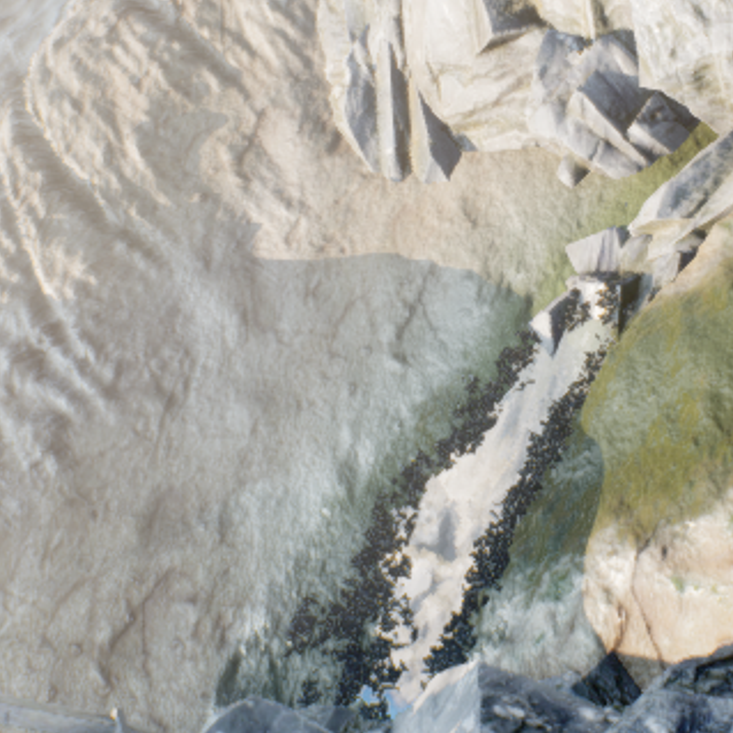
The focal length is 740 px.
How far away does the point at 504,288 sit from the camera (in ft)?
68.9

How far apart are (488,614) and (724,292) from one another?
8357 mm

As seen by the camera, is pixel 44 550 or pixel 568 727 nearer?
pixel 568 727

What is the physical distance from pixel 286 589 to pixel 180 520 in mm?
6355

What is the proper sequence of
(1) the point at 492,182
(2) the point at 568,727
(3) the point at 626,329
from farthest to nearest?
(1) the point at 492,182 → (3) the point at 626,329 → (2) the point at 568,727

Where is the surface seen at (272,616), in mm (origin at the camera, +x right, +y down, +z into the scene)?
(-2295, 6605, 22973)

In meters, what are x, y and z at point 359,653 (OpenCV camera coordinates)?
(0.09, 6.74, 20.02)

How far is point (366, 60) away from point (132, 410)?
1619cm

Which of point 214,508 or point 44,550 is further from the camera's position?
point 44,550

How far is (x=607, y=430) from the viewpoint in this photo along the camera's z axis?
50.4ft

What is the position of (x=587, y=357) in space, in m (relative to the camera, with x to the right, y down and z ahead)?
(5.32, -0.24, 17.28)

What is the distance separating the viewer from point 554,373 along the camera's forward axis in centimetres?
1829

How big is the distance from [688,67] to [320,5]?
2058cm

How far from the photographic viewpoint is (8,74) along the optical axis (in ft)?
164

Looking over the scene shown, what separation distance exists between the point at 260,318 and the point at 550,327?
44.7ft

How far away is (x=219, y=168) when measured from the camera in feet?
109

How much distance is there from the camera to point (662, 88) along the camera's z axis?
16018 millimetres

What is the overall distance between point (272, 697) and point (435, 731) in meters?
12.3

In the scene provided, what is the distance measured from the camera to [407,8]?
2429 centimetres

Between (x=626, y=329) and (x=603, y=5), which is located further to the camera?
(x=603, y=5)

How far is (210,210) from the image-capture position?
3297 cm

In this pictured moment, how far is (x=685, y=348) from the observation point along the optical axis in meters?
13.9

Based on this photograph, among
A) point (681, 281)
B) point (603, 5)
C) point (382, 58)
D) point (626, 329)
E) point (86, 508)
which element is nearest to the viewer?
point (681, 281)
